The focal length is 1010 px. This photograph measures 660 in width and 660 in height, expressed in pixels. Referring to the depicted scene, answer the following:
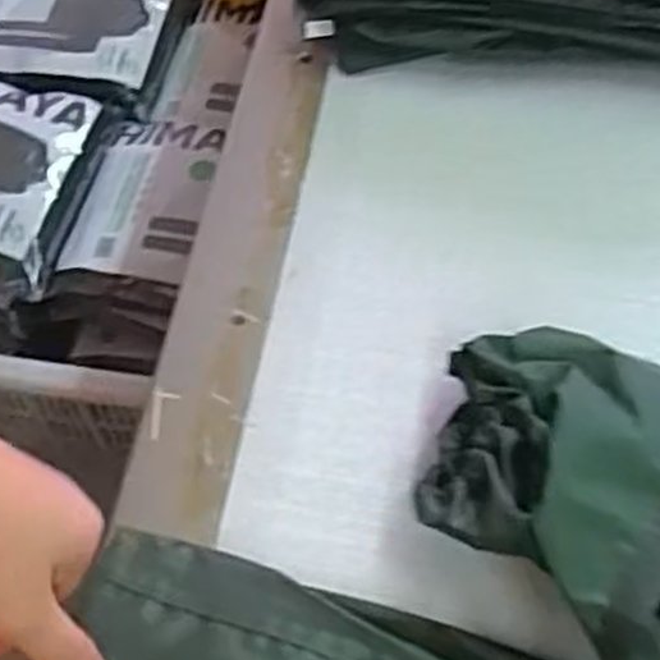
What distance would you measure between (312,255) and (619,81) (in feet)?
0.666

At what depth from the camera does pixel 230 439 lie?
471 millimetres

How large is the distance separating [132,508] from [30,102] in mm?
728

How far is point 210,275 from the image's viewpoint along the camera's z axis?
1.694ft

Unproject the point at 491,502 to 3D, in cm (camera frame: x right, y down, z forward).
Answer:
(6.2, 6.6, 40.5)

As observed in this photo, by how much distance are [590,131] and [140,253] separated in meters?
0.549

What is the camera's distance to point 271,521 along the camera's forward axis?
447mm

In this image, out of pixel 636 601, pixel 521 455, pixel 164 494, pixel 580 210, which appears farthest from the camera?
pixel 580 210

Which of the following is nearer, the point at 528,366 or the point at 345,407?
the point at 528,366

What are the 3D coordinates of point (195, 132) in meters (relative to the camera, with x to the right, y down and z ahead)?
(-0.145, -0.213, 1.065)

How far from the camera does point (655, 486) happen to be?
38.6cm

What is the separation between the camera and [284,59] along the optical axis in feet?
1.967

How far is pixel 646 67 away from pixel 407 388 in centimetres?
23.8

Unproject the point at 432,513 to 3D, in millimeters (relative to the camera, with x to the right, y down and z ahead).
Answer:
(41, 73, 418)

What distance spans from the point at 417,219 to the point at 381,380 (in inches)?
3.81

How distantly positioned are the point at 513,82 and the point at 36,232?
0.588 meters

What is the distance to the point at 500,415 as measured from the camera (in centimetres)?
42.3

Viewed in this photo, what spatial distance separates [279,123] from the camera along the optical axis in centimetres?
57.1

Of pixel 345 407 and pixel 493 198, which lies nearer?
pixel 345 407

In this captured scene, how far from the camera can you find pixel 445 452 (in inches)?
17.33

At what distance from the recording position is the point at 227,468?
462 millimetres

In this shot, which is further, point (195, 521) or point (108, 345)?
point (108, 345)

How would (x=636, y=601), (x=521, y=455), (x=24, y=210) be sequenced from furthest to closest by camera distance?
(x=24, y=210) → (x=521, y=455) → (x=636, y=601)
